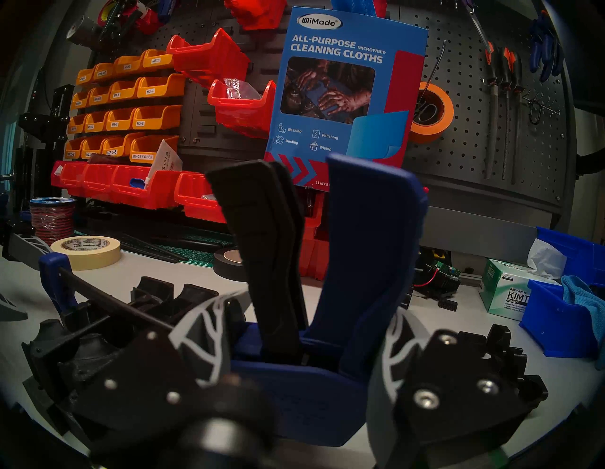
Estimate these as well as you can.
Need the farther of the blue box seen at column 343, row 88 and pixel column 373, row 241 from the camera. blue box seen at column 343, row 88
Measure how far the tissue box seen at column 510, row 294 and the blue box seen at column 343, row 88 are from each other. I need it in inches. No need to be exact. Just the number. 16
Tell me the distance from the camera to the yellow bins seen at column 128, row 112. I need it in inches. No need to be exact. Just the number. 20
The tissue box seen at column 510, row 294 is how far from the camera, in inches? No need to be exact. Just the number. 13
